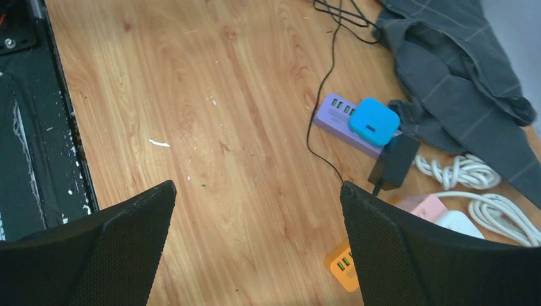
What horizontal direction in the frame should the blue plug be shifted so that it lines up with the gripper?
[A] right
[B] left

B

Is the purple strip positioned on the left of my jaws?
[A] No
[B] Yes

A

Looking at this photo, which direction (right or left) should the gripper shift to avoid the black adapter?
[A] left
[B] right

A

